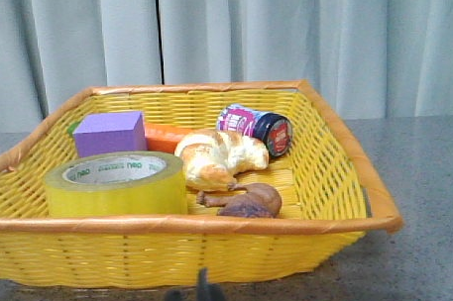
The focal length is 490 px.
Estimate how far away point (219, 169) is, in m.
0.445
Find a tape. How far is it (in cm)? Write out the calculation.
Pixel: (116, 185)
Endpoints: (45, 186), (184, 182)
Span in the image = √((184 - 45)² + (186 - 182)²) = 139 px
True span ≈ 10.4 cm
Depth = focal length · true span / span in the image = 490 · 10.4 / 139 = 36.7 cm
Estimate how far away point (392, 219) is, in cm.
26.0
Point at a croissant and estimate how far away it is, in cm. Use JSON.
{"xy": [218, 157], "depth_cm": 46.2}
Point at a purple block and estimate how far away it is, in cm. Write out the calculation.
Pixel: (110, 133)
Endpoints: (73, 137), (144, 128)
Span in the image = √((144 - 73)² + (137 - 128)²) = 72 px
True span ≈ 7.3 cm
Depth = focal length · true span / span in the image = 490 · 7.3 / 72 = 49.7 cm
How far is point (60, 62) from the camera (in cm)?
75.5
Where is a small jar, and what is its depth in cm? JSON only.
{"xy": [257, 128], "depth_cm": 51.6}
